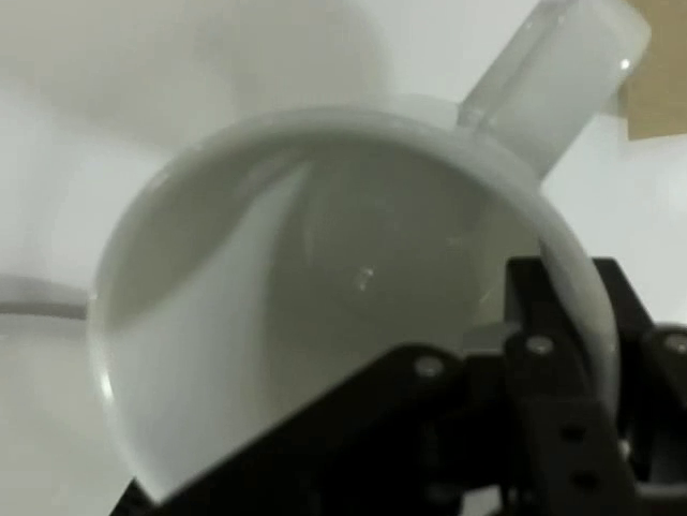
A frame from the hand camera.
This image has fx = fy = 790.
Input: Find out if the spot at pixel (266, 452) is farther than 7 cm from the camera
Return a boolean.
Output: True
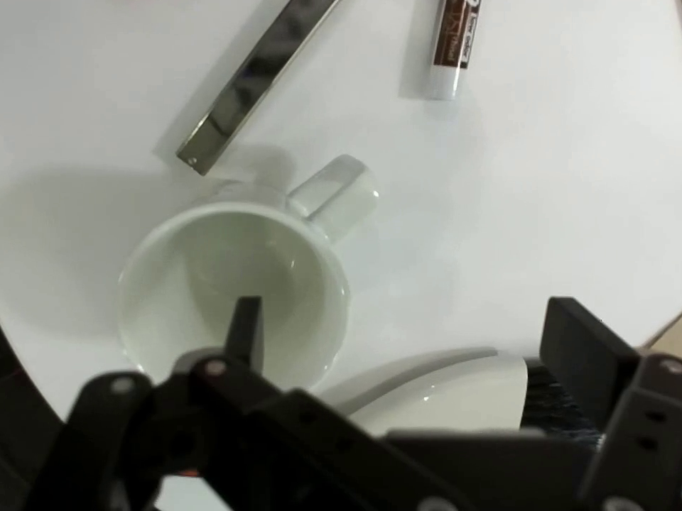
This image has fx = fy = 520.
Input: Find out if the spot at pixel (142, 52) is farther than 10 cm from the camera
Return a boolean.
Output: True
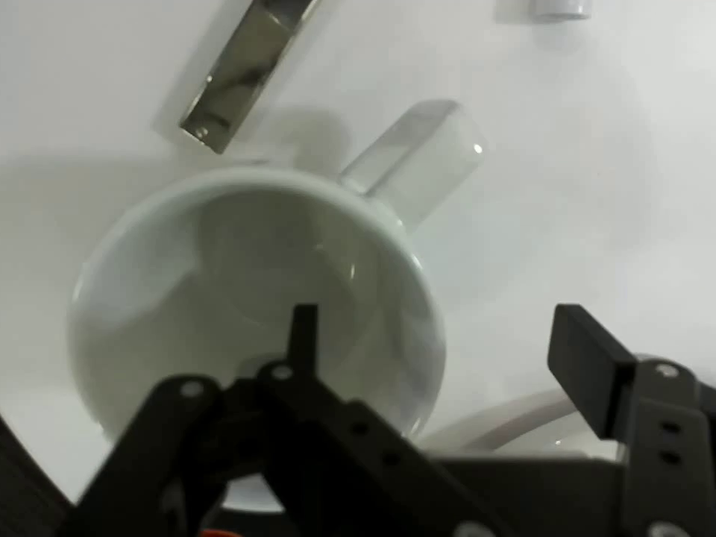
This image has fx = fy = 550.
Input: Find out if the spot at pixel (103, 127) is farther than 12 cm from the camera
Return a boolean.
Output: True
